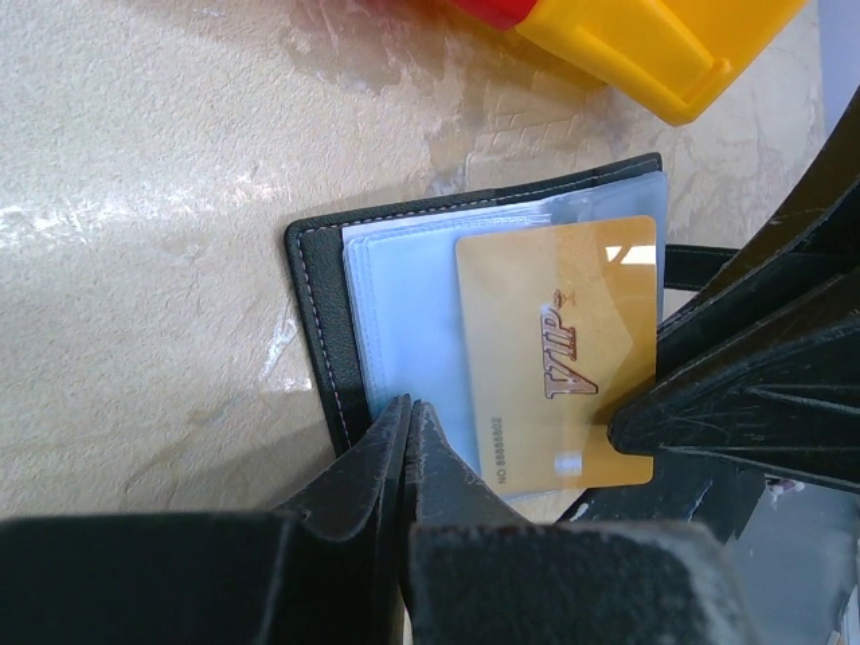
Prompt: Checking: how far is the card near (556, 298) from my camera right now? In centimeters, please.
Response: ~14.0 centimeters

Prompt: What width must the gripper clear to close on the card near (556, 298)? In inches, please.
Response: ~2.0 inches

